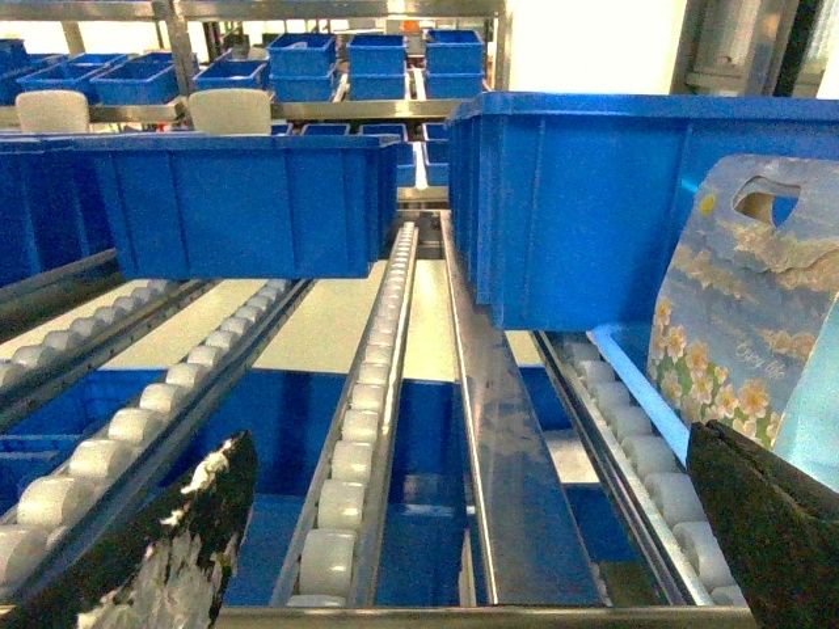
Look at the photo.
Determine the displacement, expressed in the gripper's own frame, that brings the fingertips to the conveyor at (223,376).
184 millimetres to the left, then 199 millimetres down, then 295 millimetres forward
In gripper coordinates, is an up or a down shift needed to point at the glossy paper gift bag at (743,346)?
Down
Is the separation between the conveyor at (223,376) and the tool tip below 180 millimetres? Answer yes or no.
No
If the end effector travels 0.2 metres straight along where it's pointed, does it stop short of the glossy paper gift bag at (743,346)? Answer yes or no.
No
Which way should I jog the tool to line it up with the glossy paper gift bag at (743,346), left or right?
Right
